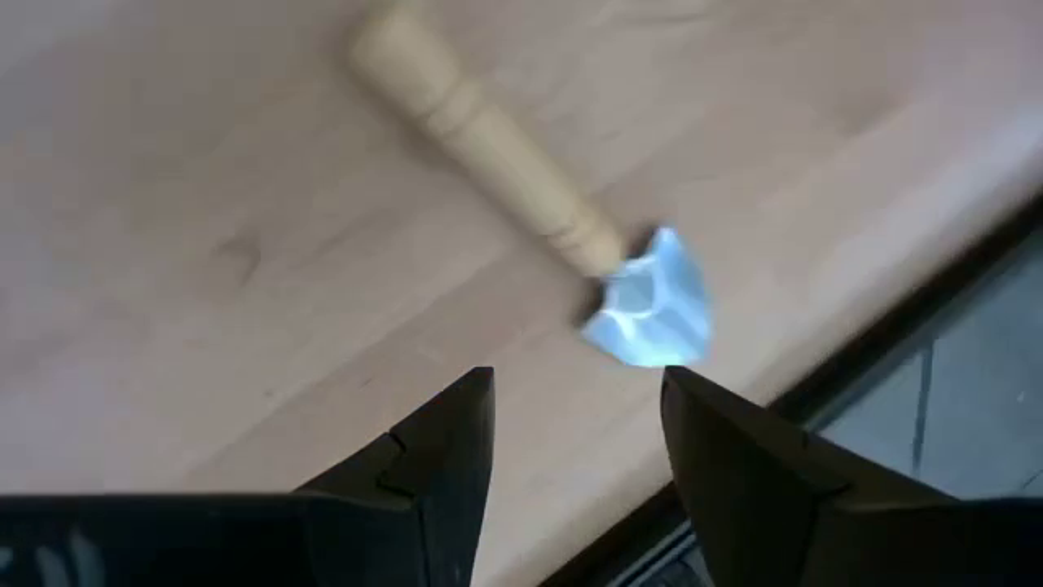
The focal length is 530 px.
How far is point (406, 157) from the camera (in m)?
0.14
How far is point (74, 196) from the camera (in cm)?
11.2
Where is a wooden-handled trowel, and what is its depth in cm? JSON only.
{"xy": [646, 326], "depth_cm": 20.5}
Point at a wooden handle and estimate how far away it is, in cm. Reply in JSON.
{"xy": [403, 57], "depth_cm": 12.9}
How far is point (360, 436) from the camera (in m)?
0.17
